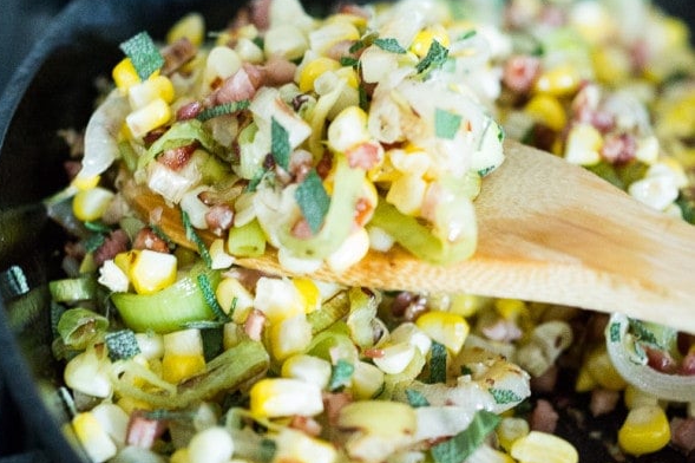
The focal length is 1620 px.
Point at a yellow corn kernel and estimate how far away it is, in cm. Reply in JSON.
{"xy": [284, 397], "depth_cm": 27.1}
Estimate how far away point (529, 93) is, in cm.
34.8
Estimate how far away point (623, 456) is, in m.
0.309
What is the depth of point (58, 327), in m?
0.297
